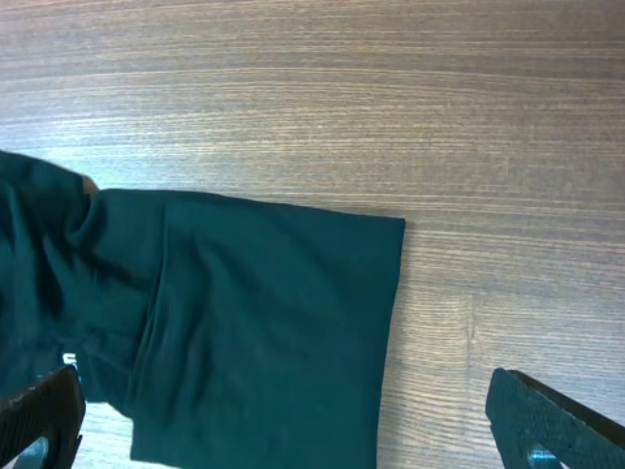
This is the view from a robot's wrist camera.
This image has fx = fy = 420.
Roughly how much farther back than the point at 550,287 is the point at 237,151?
4.8 centimetres

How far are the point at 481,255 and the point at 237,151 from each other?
20.1 centimetres

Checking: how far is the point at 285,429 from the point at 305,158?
20.1 centimetres

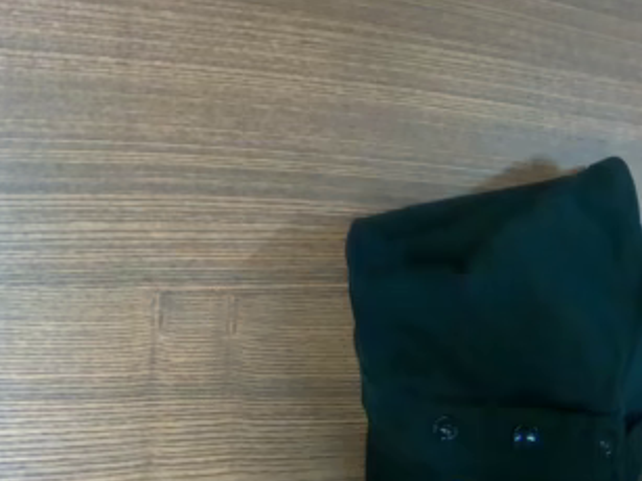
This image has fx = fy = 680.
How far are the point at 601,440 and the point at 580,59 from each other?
23.4 centimetres

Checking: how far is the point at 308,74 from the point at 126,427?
19.8 centimetres

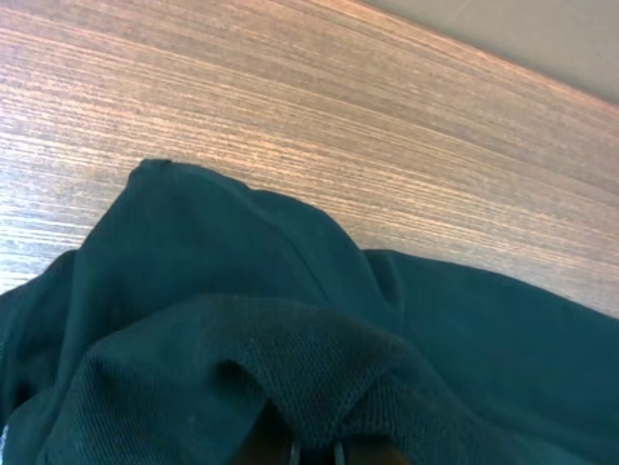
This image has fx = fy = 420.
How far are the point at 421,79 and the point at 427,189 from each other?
9.1 centimetres

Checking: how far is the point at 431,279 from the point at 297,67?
15.9 centimetres

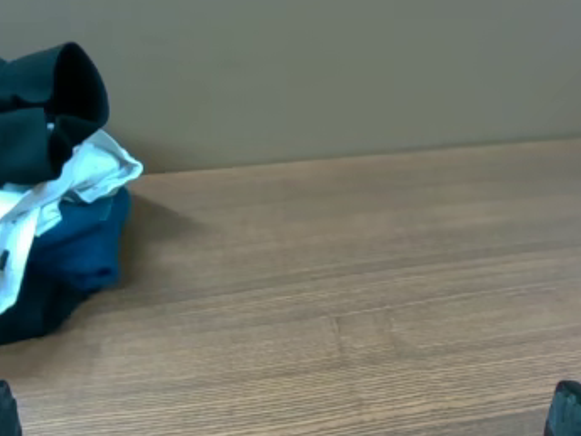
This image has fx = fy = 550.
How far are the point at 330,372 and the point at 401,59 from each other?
38.4 centimetres

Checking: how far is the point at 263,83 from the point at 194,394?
36.1 centimetres

